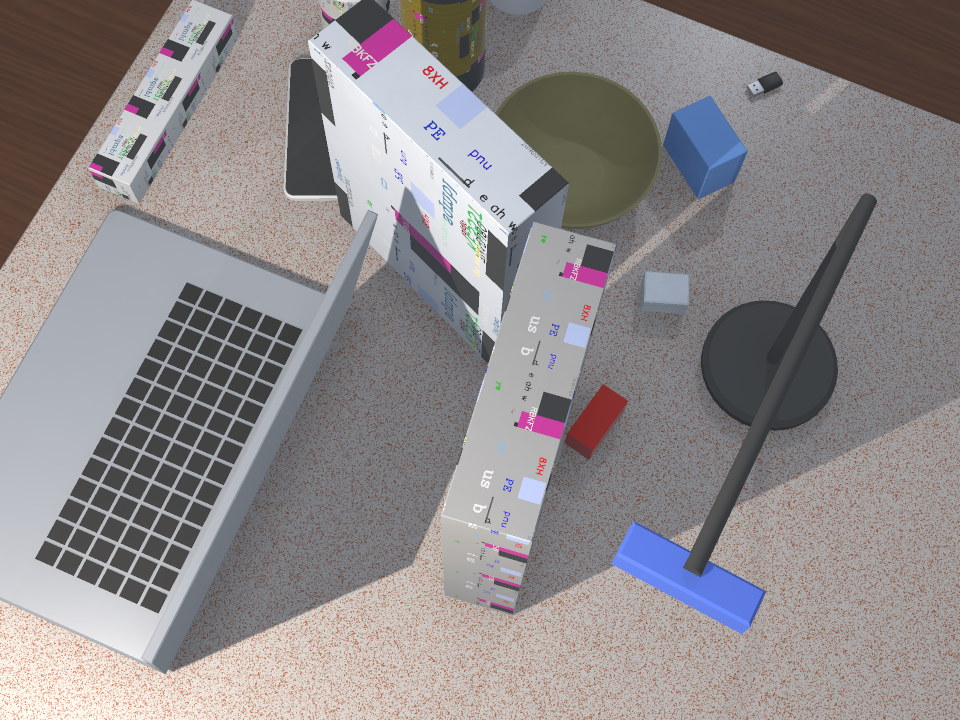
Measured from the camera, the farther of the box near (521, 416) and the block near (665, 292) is the block.
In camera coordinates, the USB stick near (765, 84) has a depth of 1201 mm.
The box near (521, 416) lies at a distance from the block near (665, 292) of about 355 mm.
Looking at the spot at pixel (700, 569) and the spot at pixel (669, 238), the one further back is the spot at pixel (669, 238).
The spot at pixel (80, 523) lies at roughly 1045 mm from the camera.
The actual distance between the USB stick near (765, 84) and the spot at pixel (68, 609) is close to 769 mm.
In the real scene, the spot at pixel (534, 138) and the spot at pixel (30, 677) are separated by 628 mm, point to point.
